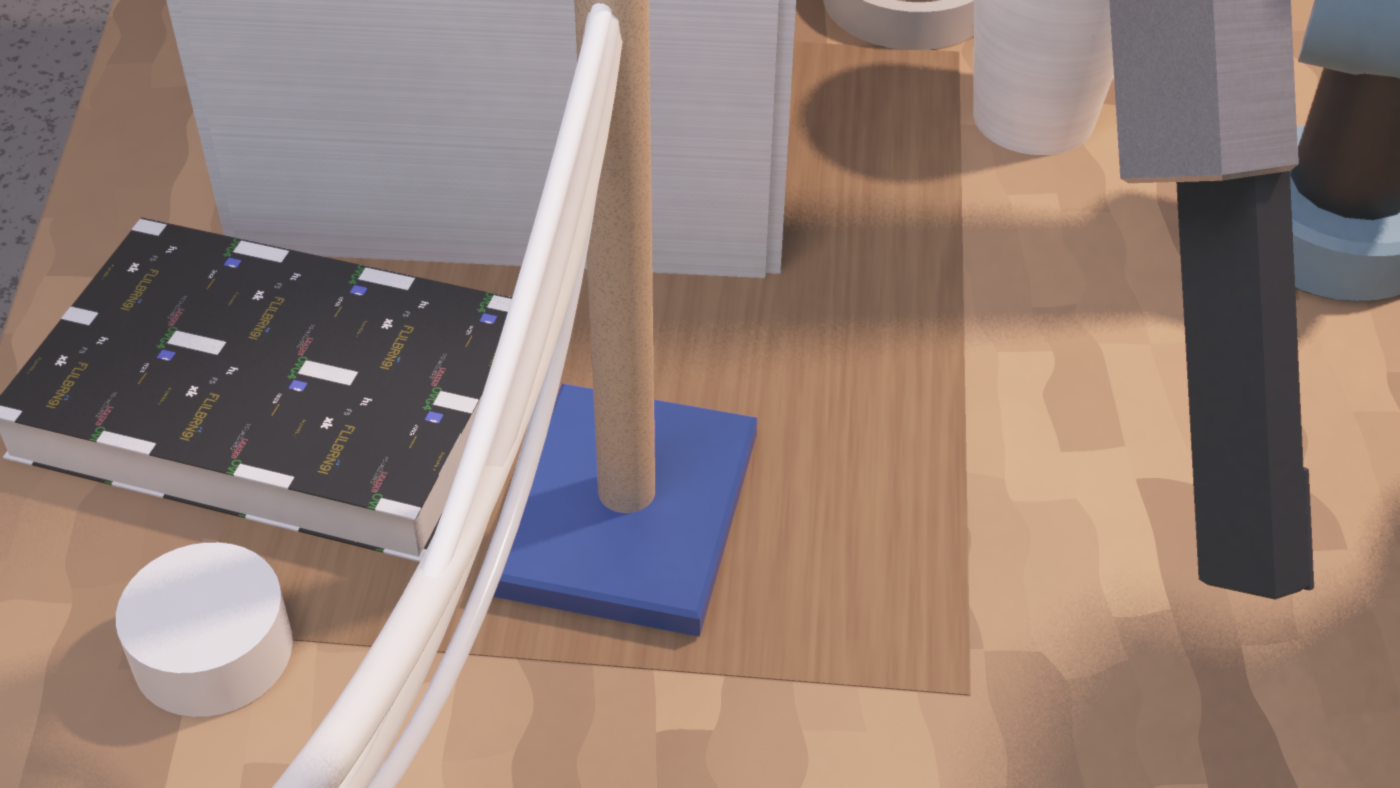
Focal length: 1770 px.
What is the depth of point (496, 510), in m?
0.71
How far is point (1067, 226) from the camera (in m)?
0.84
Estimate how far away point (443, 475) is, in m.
0.70
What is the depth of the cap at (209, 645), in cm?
67.7
